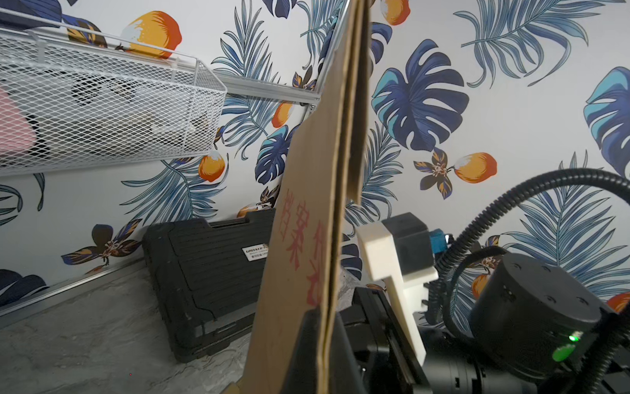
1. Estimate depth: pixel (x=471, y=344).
I'd say 20.3 cm.
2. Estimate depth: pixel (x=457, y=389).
I'd say 18.5 cm.
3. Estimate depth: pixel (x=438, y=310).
I'd say 18.8 cm.
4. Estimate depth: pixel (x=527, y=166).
I'd say 57.1 cm.
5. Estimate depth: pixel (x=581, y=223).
I'd say 54.1 cm.
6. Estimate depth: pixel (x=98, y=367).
I'd say 42.2 cm.
